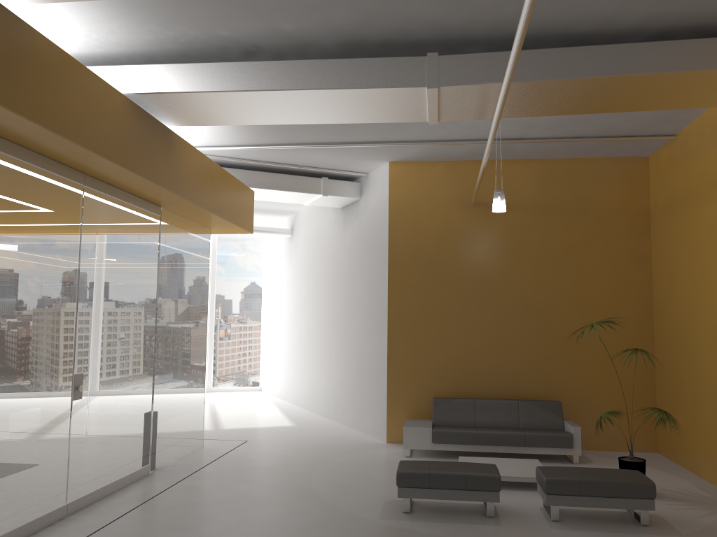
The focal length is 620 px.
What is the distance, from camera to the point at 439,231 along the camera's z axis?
9930 mm

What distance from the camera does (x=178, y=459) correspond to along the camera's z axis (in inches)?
328

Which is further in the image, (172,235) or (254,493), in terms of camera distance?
(172,235)

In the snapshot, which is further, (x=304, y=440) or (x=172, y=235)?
(x=304, y=440)

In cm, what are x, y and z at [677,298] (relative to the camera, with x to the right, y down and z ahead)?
(435, 42, 848)

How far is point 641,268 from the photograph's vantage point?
949cm

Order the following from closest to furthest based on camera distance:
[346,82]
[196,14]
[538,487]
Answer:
[196,14] < [346,82] < [538,487]

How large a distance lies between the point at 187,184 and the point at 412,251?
12.9 ft

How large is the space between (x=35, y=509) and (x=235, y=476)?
2488 mm

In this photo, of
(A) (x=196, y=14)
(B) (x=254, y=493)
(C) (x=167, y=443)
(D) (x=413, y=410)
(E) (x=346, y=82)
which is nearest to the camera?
(A) (x=196, y=14)

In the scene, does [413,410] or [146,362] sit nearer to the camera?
[146,362]

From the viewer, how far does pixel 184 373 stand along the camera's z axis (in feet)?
28.0

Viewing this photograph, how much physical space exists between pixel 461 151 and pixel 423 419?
13.5ft

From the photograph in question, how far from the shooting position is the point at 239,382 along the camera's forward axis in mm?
16929

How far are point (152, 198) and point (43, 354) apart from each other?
7.91 ft

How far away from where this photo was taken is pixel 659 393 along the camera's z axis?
9168 millimetres

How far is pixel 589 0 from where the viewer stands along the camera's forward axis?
508cm

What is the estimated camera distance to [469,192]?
9926 millimetres

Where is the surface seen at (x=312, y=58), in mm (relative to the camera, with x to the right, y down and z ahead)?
(-461, -2117, 6248)

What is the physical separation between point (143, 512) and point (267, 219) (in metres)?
10.5

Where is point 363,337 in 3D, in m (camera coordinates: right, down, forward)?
(0.09, 1.19, 10.75)

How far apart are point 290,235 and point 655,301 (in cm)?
849

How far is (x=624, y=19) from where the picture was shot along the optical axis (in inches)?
212
